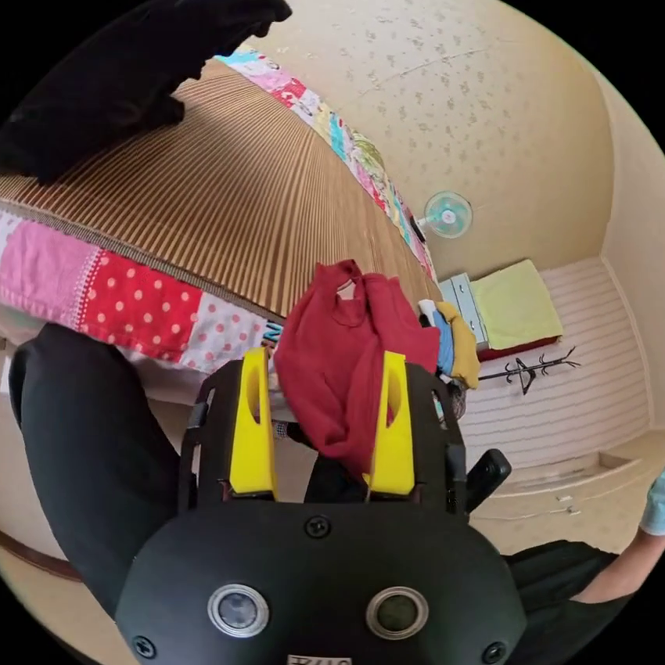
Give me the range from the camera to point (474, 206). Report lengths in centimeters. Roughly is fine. It's roughly 202 cm from the lens.
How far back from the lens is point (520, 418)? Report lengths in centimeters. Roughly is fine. Roughly 225 cm from the viewpoint.
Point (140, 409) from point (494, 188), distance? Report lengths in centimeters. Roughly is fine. Just about 307 cm.
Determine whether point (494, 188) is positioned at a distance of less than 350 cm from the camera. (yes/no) Yes
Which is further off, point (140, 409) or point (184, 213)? That would be point (184, 213).
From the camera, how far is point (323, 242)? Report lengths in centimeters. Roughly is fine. I'd say 56 cm.
